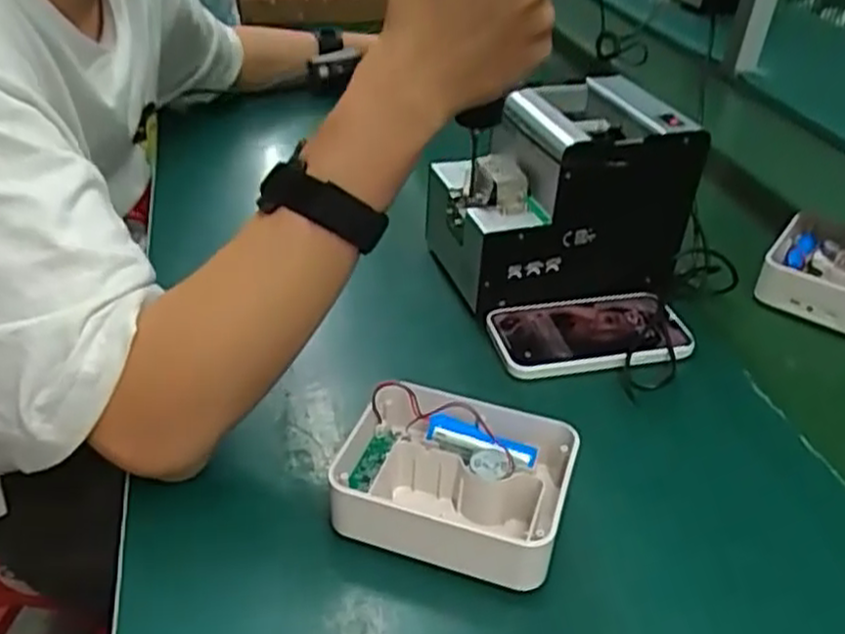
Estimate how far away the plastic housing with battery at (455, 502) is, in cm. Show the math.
Edge pixels: (329, 466), (560, 524)
Physical size ~ 13.8 cm
Size in the image = sqrt((560 - 329)**2 + (524 - 466)**2) = 238 px
Focal length ~ 770 px
Distance from the camera = focal length * physical size / size in the image = 770 * 13.8 / 238 = 44.6 cm
